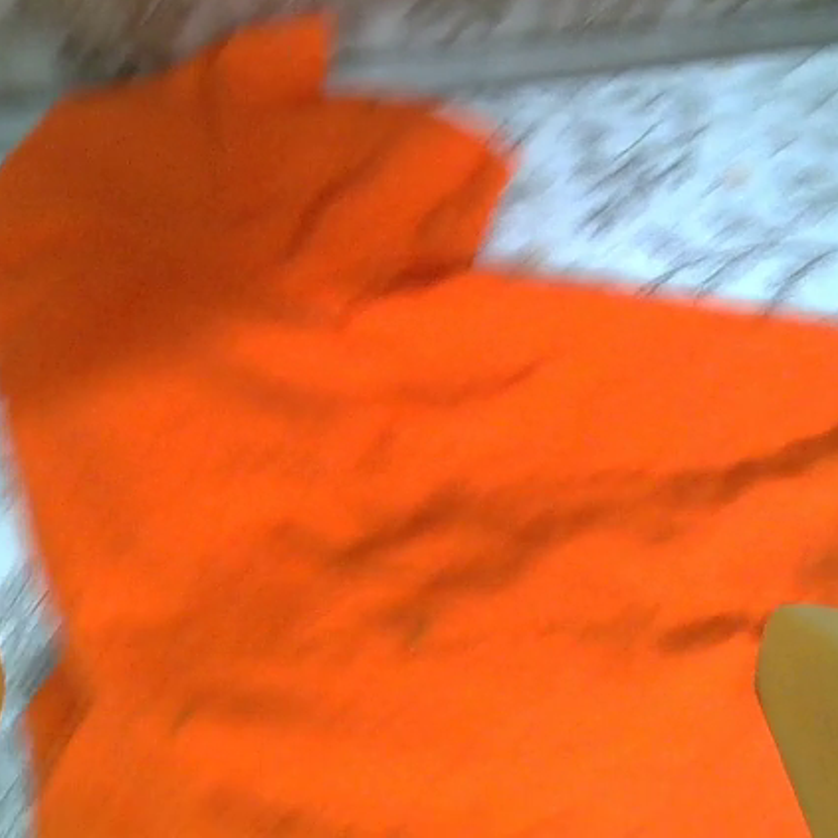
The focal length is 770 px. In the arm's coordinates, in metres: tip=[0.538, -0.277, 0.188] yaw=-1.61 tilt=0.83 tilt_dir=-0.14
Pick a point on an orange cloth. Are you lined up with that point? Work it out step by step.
Orange cloth: at (422, 541)
Going straight down, the gripper lands at: (325, 658)
Offset right in the image ≈ 0.031 m
Offset up in the image ≈ 0.034 m
Image right, in the arm's axes = (cos(yaw), sin(yaw)) = (cos(-1.61), sin(-1.61)) = (-0.039, -0.999)
Image up, in the arm's axes = (-sin(yaw), cos(yaw)) = (0.999, -0.039)
Move = offset right × image right + offset up × image up = 0.031 × (-0.039, -0.999) + 0.034 × (0.999, -0.039) = (0.033, -0.032) m
Goal = tip + move = (0.538, -0.277) + (0.033, -0.032) = (0.571, -0.309) m
Distance to move = √(0.033² + (-0.032)²) = 0.046 m
Lined up (within 0.02 m)? 0.046 ≥ 0.02, so no
